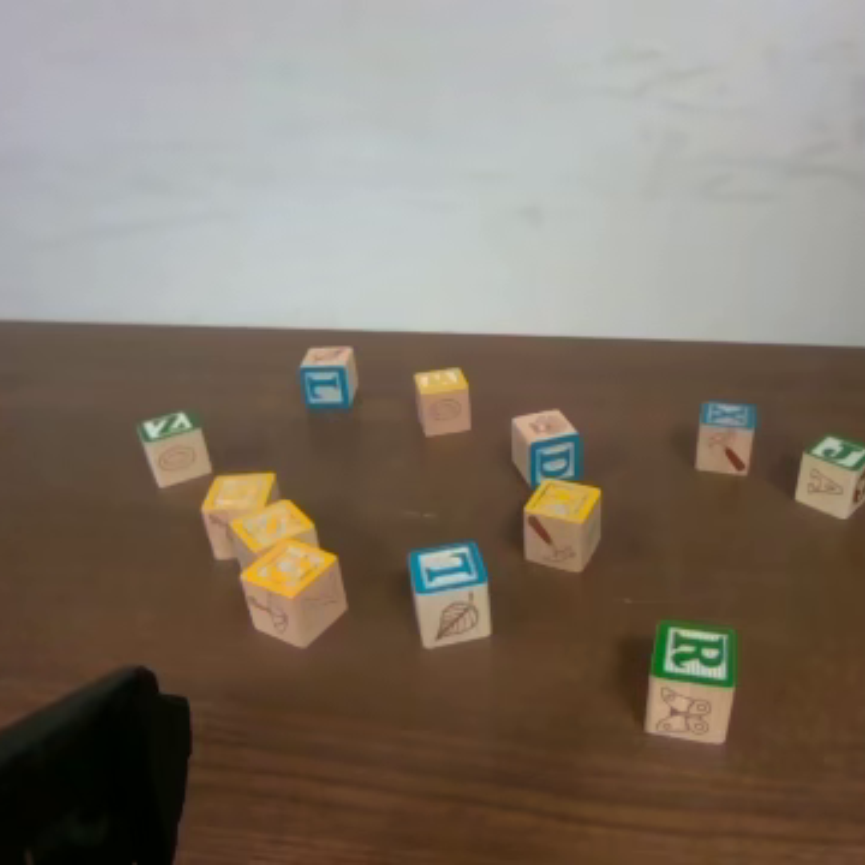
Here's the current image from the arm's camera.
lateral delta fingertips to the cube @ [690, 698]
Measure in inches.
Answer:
right 2.0 in
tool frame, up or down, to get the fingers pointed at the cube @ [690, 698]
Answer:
down
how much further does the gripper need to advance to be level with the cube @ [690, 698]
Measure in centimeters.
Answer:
14.5 cm
